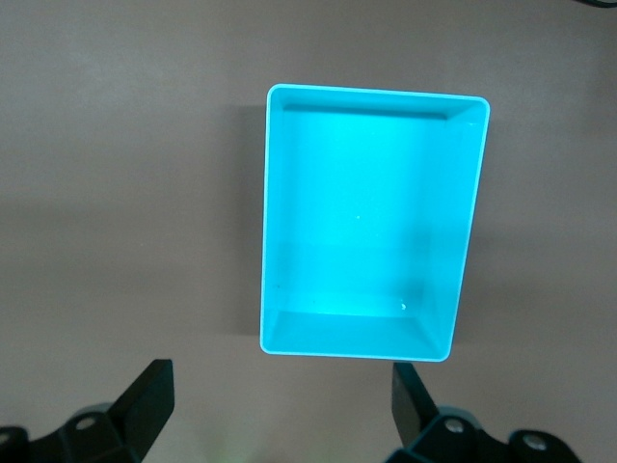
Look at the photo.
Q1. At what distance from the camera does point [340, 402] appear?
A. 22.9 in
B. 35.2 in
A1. A

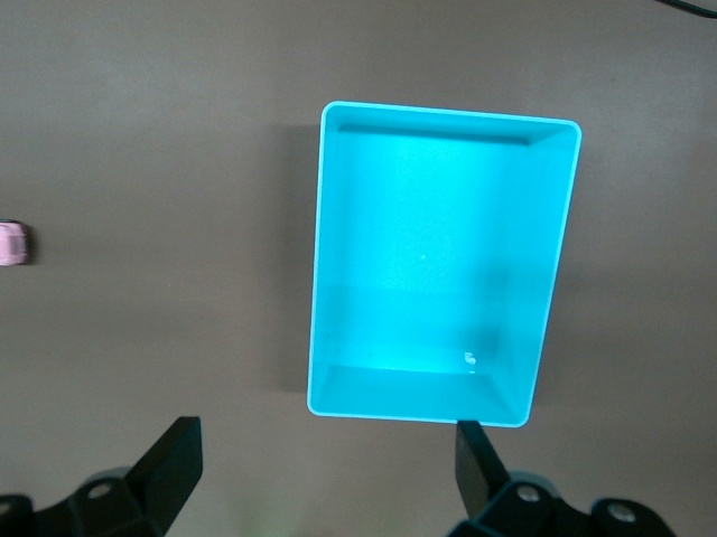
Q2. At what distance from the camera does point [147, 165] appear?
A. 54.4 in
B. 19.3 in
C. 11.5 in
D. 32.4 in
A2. B

